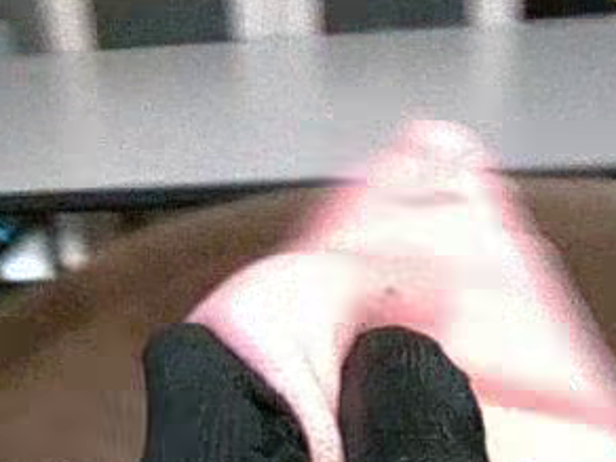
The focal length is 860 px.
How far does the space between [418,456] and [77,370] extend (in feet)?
1.60

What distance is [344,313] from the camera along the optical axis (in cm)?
9.5

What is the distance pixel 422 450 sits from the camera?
0.07m

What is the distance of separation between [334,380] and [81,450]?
1.500ft

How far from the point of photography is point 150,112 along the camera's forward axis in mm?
929

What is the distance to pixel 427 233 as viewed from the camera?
146 mm

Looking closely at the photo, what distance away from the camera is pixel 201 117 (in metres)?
0.91

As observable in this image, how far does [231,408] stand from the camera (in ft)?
0.23

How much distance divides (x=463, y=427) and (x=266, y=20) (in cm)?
125.2

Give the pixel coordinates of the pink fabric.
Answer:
[444,266]

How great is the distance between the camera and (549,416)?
0.13m

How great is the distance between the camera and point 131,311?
1.829 feet

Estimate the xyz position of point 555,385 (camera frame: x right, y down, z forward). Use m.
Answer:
(0.037, 0.023, 0.130)

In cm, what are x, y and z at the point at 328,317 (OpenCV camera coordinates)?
(0.2, 0.9, 9.1)
